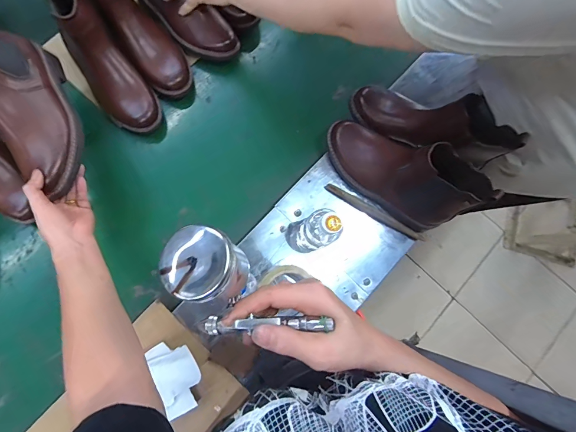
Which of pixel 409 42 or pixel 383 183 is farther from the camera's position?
pixel 383 183

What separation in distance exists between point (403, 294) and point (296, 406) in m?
1.282

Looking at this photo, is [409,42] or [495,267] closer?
[409,42]

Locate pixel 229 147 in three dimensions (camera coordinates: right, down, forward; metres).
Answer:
(-0.116, -0.132, 0.645)

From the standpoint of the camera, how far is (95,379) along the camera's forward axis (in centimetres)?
34.8

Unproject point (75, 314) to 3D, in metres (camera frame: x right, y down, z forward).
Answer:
(-0.259, 0.120, 0.387)

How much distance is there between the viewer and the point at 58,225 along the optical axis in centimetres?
44.8

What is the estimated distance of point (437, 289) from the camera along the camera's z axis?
140.5 cm

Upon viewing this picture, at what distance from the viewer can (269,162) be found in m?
0.654

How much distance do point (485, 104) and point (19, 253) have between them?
0.910 meters

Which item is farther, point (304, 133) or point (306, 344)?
point (304, 133)

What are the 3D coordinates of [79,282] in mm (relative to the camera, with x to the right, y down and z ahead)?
(-272, 87, 414)

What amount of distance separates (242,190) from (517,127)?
0.485 m

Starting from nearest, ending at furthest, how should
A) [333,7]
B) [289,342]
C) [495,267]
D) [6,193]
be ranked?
1. [289,342]
2. [333,7]
3. [6,193]
4. [495,267]

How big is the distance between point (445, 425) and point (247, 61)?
26.91 inches

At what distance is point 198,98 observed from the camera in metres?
0.671

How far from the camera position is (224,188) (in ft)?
2.157

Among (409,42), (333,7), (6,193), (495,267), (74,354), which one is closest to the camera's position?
(74,354)

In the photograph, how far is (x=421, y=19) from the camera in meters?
0.407

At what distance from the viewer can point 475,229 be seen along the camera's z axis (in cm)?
143.3

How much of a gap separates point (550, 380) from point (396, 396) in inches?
57.89

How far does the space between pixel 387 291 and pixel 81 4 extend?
4.561 feet

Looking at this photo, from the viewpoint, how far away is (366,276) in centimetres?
61.7
